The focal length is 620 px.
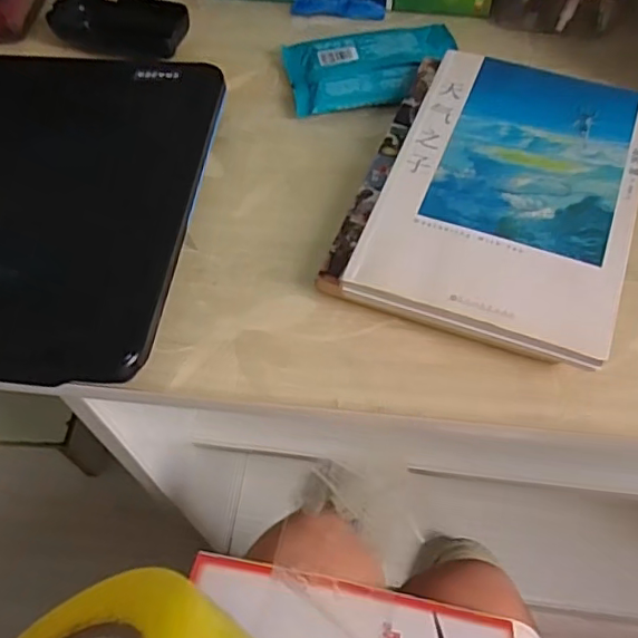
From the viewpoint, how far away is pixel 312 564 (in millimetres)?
432

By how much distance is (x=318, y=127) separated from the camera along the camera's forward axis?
45.2cm

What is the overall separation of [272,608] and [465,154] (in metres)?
0.310

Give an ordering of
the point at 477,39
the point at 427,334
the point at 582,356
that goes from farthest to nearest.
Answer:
the point at 477,39
the point at 427,334
the point at 582,356

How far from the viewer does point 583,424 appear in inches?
13.09

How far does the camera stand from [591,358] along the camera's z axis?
0.321 metres

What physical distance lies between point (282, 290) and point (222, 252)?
0.048 meters

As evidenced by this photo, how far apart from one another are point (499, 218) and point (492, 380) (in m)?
0.095

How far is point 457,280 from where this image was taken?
0.344 m

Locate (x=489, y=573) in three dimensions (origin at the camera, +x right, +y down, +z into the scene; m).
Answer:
(0.127, 0.191, 0.468)

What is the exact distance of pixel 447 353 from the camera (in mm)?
359

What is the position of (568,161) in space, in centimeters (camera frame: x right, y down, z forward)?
(15.5, -9.8, 38.8)

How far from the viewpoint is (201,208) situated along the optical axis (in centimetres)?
41.5

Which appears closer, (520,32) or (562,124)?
(562,124)

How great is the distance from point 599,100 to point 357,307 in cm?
21.5

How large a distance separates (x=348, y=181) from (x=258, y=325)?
0.123 metres

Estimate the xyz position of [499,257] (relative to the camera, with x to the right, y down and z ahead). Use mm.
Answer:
(101, -35, 351)

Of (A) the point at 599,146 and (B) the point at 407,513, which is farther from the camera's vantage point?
(B) the point at 407,513

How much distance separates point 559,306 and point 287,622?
0.251 meters

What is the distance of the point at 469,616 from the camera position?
1.339 ft

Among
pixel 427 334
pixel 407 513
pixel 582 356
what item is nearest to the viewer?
pixel 582 356

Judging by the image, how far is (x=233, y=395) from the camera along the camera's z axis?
0.348m

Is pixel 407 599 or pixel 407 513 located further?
pixel 407 513
